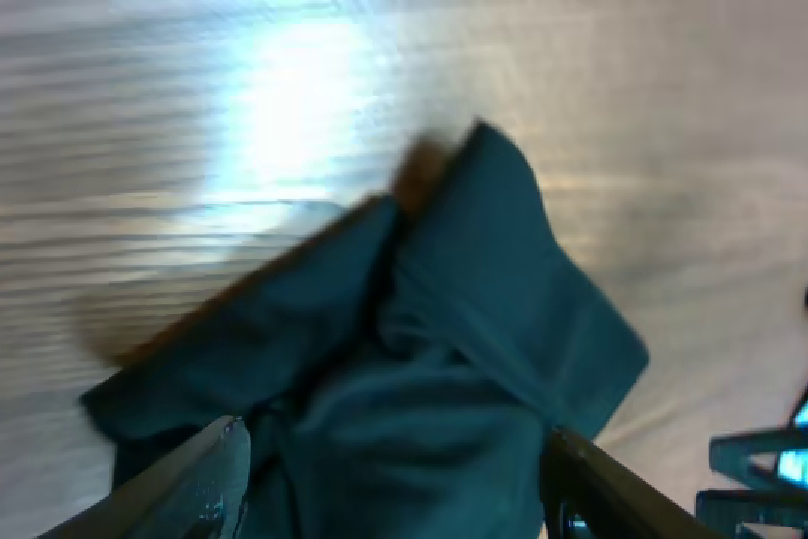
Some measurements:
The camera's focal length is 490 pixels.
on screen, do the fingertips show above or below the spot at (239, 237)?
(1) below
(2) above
1

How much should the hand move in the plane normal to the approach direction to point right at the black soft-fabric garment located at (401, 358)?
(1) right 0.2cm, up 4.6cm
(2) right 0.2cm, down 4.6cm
2

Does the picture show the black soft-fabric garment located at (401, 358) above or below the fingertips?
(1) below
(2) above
2

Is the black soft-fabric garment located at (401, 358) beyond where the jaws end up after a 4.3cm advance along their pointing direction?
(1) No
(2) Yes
2

